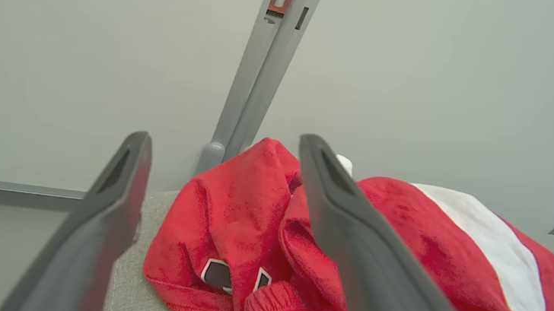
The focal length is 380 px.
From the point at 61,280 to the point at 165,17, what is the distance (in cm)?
49.6

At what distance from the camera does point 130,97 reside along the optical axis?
21.75 inches

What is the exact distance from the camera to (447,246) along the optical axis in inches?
8.82

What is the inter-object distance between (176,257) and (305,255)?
9.9 cm

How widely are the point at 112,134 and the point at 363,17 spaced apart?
44.0 centimetres

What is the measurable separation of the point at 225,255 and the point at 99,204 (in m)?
0.177

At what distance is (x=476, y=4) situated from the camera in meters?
0.613

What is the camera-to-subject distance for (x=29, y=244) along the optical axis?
59.6 cm

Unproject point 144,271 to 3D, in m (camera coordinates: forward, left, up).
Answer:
(0.283, 0.101, -0.089)

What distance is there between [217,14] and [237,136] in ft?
0.732

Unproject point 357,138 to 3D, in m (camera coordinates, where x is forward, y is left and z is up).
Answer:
(0.731, -0.146, 0.033)

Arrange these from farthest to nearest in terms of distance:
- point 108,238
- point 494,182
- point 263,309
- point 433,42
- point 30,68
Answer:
point 494,182, point 433,42, point 30,68, point 263,309, point 108,238

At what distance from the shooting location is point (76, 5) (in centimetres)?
44.5

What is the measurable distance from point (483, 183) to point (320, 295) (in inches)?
31.35

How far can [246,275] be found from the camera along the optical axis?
243mm

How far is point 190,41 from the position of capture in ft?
1.721

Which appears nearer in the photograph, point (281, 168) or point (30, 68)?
point (281, 168)

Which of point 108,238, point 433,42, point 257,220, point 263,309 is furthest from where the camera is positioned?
point 433,42

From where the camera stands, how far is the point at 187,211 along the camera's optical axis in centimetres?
29.9

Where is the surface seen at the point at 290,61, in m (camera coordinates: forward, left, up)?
(0.593, -0.021, 0.149)

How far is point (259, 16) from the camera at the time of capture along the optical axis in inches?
20.98

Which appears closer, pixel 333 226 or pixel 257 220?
pixel 333 226
